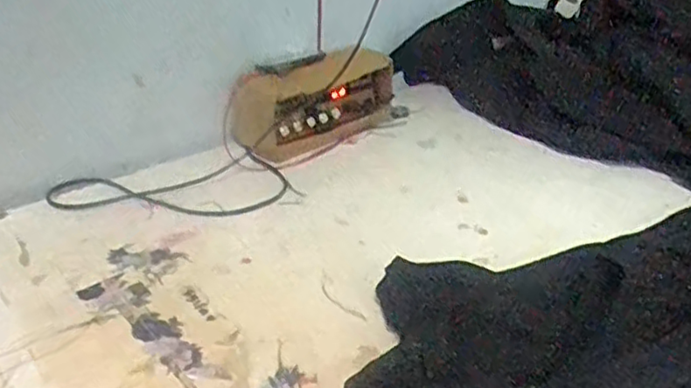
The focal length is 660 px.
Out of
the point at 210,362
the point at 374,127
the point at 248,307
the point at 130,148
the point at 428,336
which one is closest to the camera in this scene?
the point at 428,336

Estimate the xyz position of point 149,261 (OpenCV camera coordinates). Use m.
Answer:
(-0.165, 0.057, 0.559)

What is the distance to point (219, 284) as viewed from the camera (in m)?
0.531

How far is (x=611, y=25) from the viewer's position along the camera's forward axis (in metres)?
0.823

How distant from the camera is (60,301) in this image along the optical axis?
52.1 cm

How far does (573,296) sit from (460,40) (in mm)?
498

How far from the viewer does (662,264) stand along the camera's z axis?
0.484m

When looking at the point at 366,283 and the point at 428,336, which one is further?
the point at 366,283

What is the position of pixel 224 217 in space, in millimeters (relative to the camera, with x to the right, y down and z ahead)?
(-112, 21, 613)

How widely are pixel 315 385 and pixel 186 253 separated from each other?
0.193 metres

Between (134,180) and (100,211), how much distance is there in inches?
2.09

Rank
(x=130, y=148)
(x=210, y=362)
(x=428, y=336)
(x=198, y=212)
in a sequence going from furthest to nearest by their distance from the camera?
(x=130, y=148) > (x=198, y=212) > (x=210, y=362) > (x=428, y=336)

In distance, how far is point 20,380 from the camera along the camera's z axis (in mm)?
450

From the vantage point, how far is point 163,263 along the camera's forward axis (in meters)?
0.559

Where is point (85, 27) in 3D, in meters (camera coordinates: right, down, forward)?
(-0.177, -0.113, 0.451)

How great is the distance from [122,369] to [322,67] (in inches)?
15.70

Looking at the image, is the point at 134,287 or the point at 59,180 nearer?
the point at 134,287

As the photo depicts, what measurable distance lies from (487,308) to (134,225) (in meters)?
0.342

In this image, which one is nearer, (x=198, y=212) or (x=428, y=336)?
(x=428, y=336)

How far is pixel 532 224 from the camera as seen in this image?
61.4 centimetres

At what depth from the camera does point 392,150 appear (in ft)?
2.390

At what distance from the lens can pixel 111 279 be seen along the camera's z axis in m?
0.537

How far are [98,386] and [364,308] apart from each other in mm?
193
